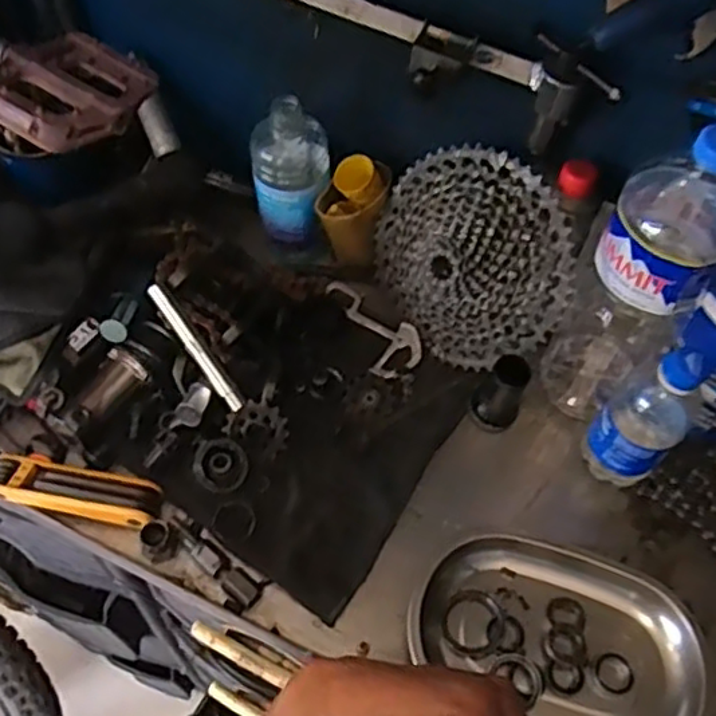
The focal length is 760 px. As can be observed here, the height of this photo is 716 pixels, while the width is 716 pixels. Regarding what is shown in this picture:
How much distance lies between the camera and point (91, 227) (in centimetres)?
71.2

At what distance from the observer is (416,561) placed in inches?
24.27

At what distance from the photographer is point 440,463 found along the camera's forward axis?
68.1cm

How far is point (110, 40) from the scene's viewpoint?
75.6cm

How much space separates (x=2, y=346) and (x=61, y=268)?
0.265 ft

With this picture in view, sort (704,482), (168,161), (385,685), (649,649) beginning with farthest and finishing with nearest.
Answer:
(168,161) → (704,482) → (649,649) → (385,685)

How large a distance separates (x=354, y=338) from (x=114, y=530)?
0.271m

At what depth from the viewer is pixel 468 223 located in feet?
2.127

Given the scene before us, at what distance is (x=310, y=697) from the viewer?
0.726ft

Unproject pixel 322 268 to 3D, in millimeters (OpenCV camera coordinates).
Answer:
(-36, -91, 781)

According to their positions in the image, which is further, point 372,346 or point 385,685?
point 372,346

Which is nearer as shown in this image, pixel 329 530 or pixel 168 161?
pixel 329 530

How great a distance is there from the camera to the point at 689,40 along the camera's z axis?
50.4cm

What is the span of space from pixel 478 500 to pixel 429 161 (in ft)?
0.993

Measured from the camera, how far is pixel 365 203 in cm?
71.4

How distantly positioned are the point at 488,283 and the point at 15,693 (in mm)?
755

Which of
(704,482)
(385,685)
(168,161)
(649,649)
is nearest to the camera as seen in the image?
(385,685)

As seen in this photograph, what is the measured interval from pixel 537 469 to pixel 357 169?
0.323m

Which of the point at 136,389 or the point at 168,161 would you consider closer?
the point at 136,389

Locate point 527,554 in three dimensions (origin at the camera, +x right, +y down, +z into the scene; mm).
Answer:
(137, 159, 616)

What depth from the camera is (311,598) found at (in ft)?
1.939

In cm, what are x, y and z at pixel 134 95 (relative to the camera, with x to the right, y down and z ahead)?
(-15.6, -18.3, 53.3)

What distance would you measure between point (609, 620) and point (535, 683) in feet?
0.277
